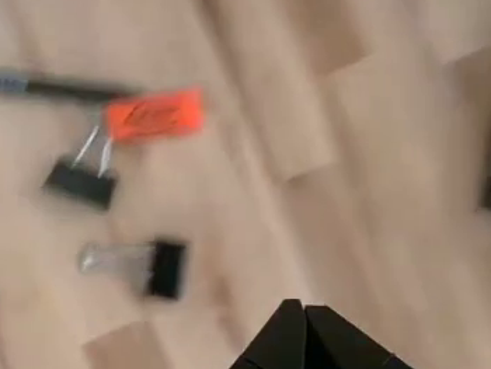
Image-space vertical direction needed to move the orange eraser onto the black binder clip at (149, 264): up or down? down
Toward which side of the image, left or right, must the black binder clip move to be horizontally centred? right
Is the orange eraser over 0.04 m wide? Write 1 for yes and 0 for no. 0
